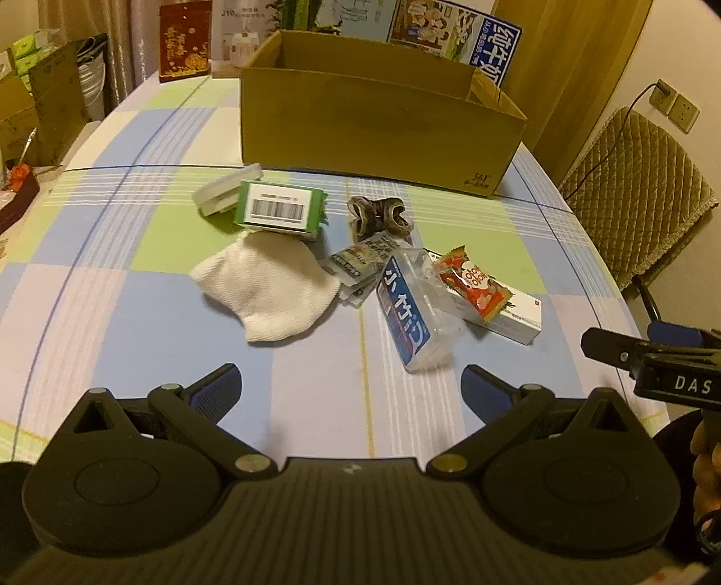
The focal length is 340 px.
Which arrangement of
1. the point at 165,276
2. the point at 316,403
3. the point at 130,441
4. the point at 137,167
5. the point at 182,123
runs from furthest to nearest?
the point at 182,123 → the point at 137,167 → the point at 165,276 → the point at 316,403 → the point at 130,441

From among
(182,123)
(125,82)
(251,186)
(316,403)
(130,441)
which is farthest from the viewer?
(125,82)

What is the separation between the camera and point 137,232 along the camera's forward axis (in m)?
0.298

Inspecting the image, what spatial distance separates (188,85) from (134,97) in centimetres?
11.3

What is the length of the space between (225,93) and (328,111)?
0.313m

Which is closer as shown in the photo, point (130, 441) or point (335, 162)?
point (130, 441)

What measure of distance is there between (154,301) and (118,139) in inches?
13.09

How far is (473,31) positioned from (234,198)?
62.5cm

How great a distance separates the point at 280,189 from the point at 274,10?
50.8 cm

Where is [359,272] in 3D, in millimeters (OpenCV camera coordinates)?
(6, -11, 283)

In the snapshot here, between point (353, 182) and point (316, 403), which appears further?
point (353, 182)

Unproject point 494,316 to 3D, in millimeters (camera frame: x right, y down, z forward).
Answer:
(121, 27, 268)

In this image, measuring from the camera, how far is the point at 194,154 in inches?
15.36

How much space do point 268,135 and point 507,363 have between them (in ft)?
1.154

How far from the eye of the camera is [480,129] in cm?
34.6

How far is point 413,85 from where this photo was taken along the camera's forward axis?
1.608 feet

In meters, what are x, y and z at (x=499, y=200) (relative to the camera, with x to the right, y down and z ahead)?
(0.213, -0.123, 0.443)

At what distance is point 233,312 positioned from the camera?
0.869 feet

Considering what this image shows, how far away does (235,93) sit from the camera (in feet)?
1.683

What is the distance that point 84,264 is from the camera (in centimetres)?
26.0

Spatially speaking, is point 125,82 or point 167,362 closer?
point 167,362

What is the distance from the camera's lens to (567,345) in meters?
0.304

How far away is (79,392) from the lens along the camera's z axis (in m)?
0.190
